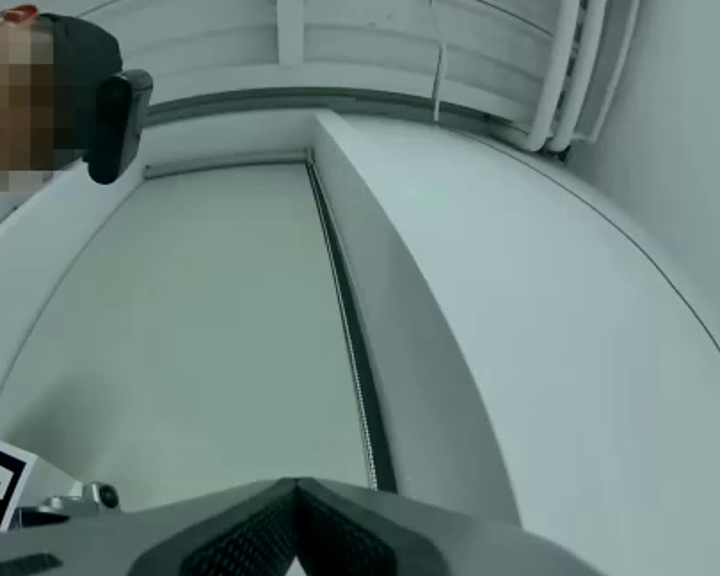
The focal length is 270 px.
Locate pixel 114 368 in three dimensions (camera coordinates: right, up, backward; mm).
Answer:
(-411, -126, -319)

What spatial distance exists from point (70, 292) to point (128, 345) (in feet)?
0.997

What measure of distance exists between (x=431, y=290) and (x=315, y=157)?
0.873 m

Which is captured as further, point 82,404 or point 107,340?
point 107,340

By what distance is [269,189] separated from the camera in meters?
0.845

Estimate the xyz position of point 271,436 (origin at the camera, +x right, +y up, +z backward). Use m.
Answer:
(-0.114, -0.200, -0.310)

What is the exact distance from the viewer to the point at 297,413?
0.343 meters

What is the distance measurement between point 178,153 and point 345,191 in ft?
2.690

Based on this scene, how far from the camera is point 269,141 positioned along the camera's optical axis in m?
0.979

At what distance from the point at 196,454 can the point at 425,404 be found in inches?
11.81

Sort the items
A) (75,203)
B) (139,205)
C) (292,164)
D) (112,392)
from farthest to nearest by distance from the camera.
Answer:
(292,164) > (139,205) > (75,203) > (112,392)

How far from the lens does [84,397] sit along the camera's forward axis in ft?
0.878

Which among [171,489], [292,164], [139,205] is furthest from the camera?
[292,164]

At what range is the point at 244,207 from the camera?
73.8cm

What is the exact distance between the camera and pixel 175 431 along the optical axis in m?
0.279

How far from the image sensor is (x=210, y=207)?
722 mm

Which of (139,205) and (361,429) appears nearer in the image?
(361,429)

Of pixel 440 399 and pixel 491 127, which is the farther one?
pixel 491 127

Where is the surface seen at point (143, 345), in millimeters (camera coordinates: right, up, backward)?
(-377, -91, -363)

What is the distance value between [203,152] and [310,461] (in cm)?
113.5

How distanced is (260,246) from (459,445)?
573 mm

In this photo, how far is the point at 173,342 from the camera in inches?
15.07

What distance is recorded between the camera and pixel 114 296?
0.431 m
